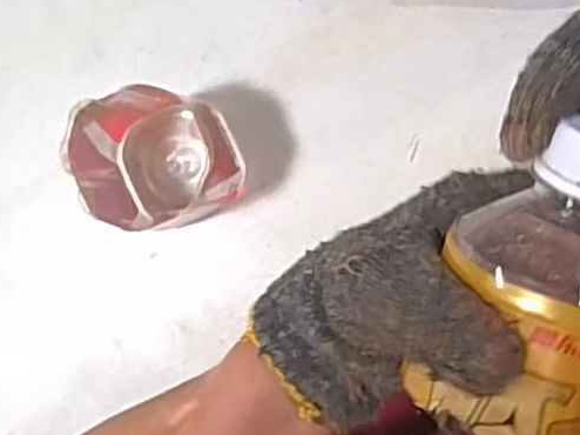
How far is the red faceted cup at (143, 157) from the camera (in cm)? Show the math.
Opposite edges: (62, 161), (244, 161)
True size: about 9.5 cm
Size in pixels = 244 - 62 = 182 px
Focal length: about 800 px
Distance = focal length * true size / size in pixels = 800 * 9.5 / 182 = 41.8 cm
